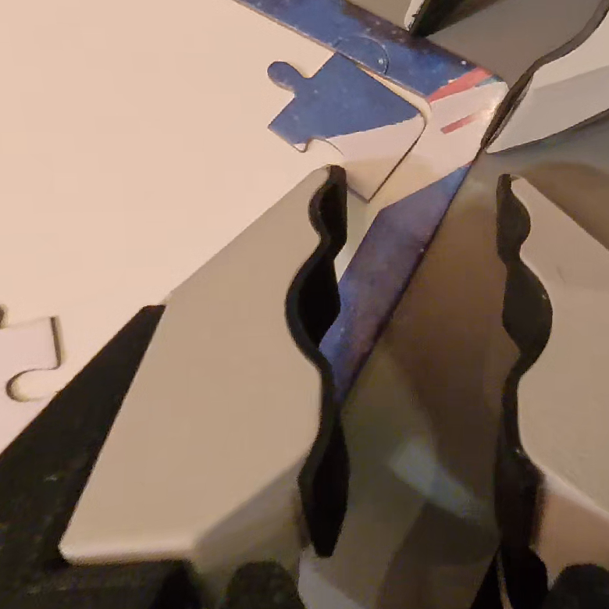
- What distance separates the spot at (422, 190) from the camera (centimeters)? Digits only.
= 15.1
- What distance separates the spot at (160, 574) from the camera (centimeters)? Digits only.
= 6.8
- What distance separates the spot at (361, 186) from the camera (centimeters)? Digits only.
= 15.3
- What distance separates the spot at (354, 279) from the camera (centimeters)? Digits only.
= 14.9
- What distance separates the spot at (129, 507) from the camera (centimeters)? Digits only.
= 7.4
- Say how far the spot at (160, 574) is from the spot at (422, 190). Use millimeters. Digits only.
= 108
